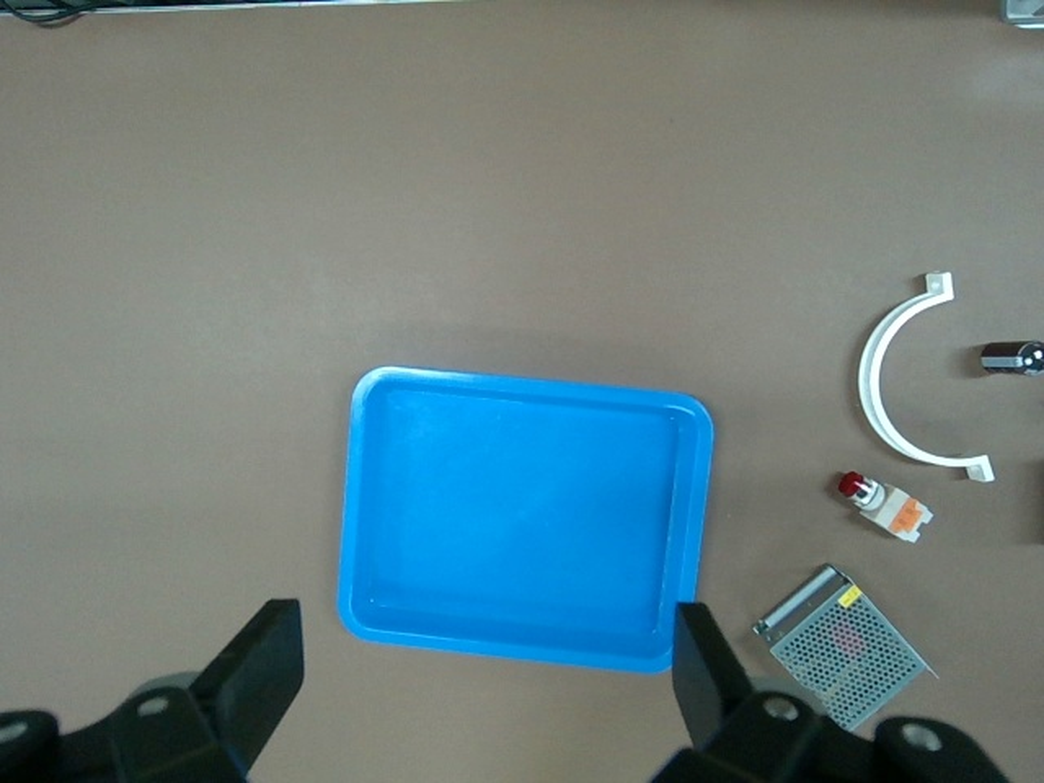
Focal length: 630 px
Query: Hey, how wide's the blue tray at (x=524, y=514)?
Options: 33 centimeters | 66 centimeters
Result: 33 centimeters
